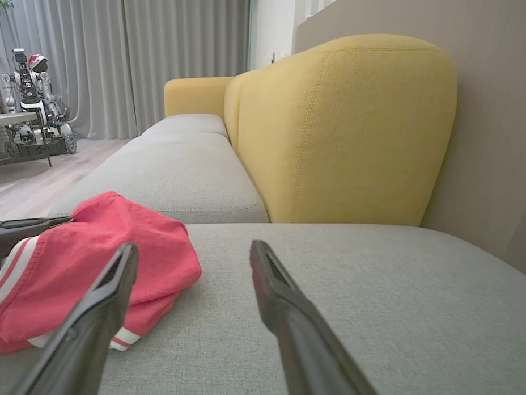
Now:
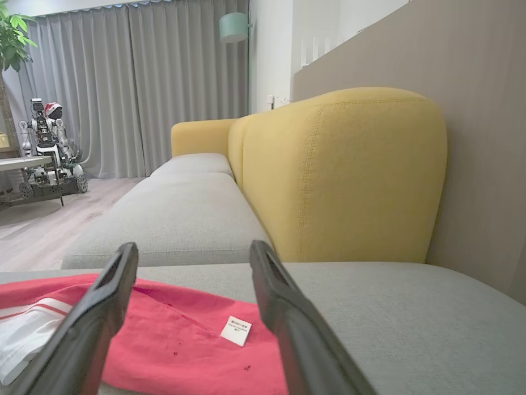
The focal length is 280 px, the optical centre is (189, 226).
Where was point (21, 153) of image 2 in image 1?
[4, 109]
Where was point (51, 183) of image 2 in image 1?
[38, 142]
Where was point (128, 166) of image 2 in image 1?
[119, 126]
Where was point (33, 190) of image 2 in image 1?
[19, 150]
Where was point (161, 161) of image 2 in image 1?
[153, 121]
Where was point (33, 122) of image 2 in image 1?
[16, 75]
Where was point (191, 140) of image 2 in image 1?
[185, 99]
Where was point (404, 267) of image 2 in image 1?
[400, 229]
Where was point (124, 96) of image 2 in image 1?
[114, 48]
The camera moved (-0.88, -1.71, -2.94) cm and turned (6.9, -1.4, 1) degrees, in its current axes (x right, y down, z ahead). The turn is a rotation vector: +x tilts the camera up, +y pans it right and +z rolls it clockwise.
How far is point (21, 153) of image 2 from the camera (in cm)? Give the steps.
In image 1: (4, 109)
Lens distortion: small
Corrected for the turn = (4, 109) rotated by (-6.9, 1.4, -1) degrees = (19, 151)
Parallax in x = 19 - 21 = -2 px, too small to triangulate
Estimated depth ~ 310.7 cm
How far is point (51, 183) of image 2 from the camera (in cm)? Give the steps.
In image 1: (38, 142)
Lens distortion: small
Corrected for the turn = (38, 142) rotated by (-6.9, 1.4, -1) degrees = (50, 181)
Parallax in y = 181 - 183 = -2 px, too small to triangulate
Estimated depth ~ 296.5 cm
